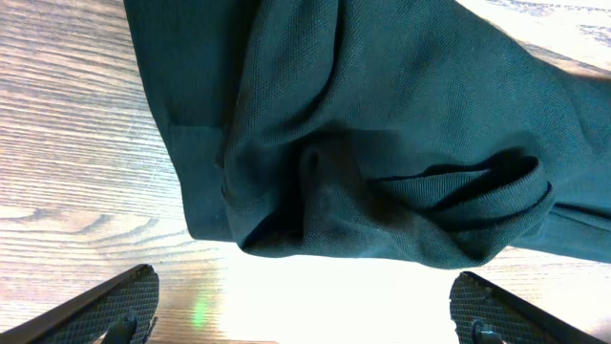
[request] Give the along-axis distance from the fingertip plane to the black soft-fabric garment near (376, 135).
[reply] About 6.8 cm.
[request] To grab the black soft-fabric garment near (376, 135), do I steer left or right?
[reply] Right.
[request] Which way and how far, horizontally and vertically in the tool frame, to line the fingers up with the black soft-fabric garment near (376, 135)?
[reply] 3.4 cm right, 2.4 cm up.
